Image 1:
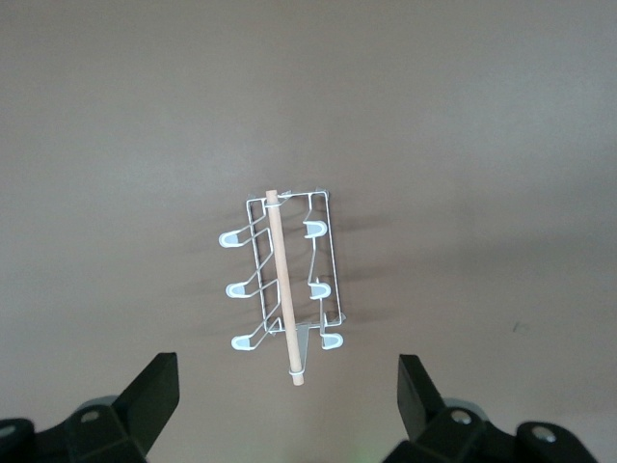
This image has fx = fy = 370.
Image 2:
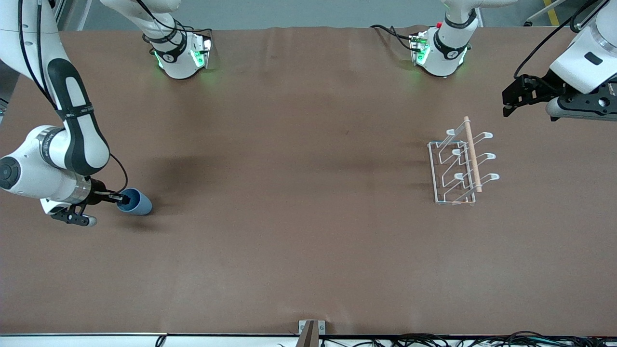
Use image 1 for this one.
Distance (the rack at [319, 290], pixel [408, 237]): 219mm
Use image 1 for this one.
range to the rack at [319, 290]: 478mm
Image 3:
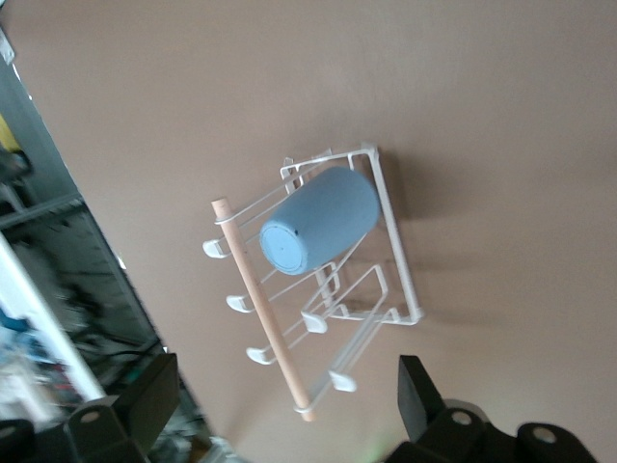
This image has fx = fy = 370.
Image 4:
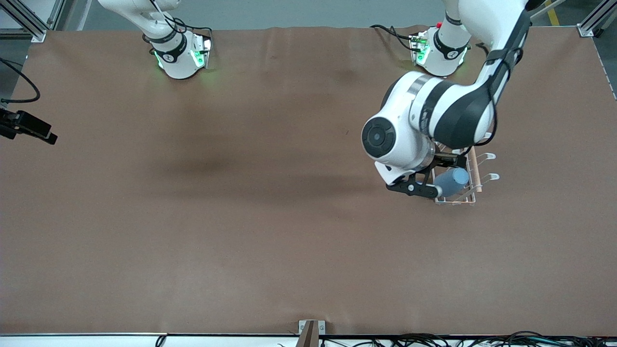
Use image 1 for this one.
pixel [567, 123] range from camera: 585mm
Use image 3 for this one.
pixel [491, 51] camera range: 308mm
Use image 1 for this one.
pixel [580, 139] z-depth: 588mm
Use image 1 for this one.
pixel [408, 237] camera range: 623mm
